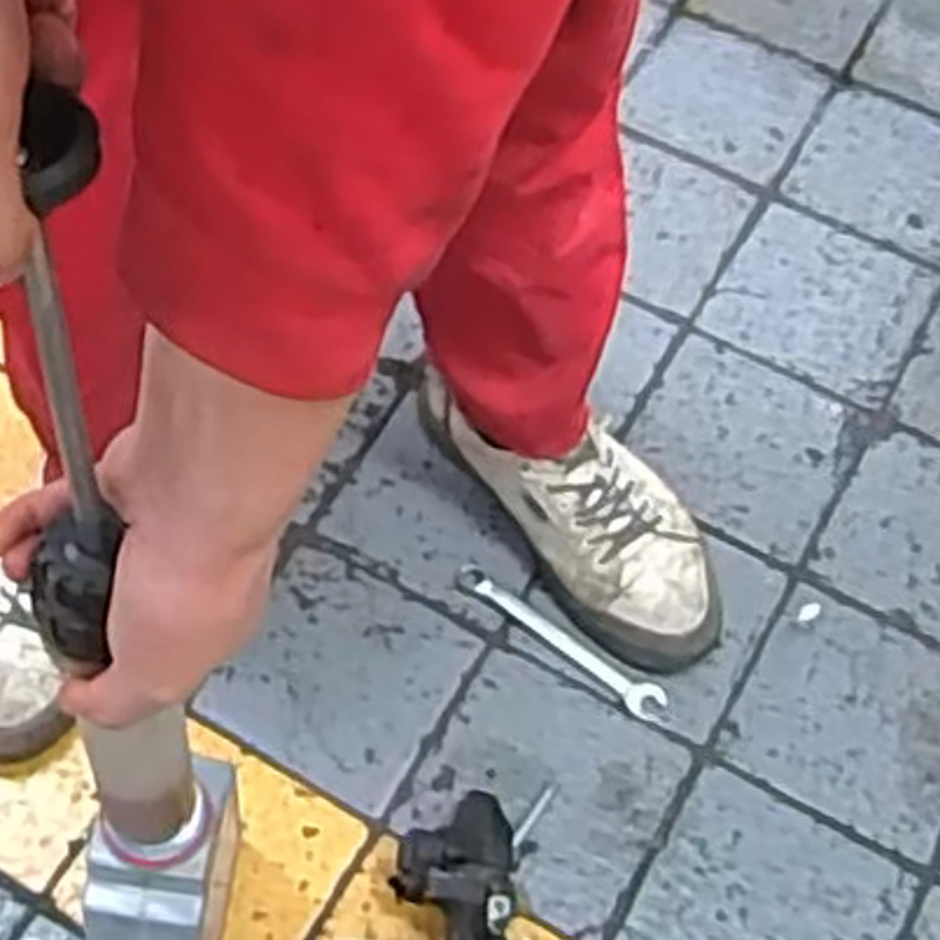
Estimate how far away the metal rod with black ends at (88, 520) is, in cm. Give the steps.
Opposite edges: (61, 82), (76, 674)
Real size parallel to the image plane ≈ 18.6 cm
Size in the image = sqrt((76 - 61)^2 + (674 - 82)^2) = 592 px
Focal length ≈ 1460 px
Distance = focal length * real size / size in the image = 1460 * 18.6 / 592 = 45.9 cm
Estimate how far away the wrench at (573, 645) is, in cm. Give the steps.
Opposite edges: (459, 581), (665, 713)
Real size parallel to the image plane ≈ 16.5 cm
Size in the image = sqrt((665 - 459)^2 + (713 - 581)^2) = 245 px
Distance = focal length * real size / size in the image = 1460 * 16.5 / 245 = 98.3 cm
